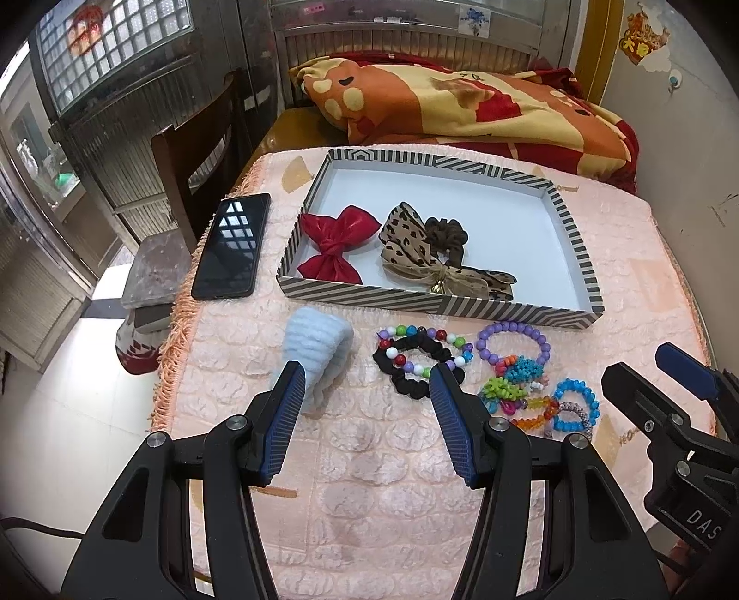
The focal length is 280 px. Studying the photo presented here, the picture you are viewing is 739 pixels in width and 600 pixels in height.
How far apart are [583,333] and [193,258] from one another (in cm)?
46.4

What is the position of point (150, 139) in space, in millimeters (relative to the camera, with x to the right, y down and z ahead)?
(-651, -494, 567)

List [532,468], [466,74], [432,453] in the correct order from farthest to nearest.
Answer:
[466,74]
[432,453]
[532,468]

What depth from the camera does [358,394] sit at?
223mm

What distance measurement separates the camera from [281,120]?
513mm

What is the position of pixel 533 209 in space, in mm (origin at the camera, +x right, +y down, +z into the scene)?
(236, -132, 338)

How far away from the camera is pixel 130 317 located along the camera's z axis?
26.66 inches

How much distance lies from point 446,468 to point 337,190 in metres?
0.334

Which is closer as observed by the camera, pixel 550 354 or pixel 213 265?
pixel 550 354

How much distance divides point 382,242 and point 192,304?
0.696 feet

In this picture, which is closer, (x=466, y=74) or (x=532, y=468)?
(x=532, y=468)

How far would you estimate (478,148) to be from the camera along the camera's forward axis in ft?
1.238

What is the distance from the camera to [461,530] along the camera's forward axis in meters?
0.160

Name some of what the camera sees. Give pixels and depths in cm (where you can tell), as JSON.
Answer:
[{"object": "striped tray", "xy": [434, 303], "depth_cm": 23.8}, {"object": "brown scrunchie", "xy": [445, 233], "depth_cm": 28.3}, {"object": "purple bead bracelet", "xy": [513, 341]}, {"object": "leopard bow", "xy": [415, 251], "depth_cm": 25.8}, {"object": "red bow", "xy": [334, 246], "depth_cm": 27.2}, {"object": "light blue fuzzy scrunchie", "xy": [317, 350], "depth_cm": 20.1}]

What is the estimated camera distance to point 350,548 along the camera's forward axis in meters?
0.156

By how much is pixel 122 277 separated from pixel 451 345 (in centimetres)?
193.7

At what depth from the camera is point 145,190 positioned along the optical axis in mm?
728

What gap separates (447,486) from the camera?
0.181 meters
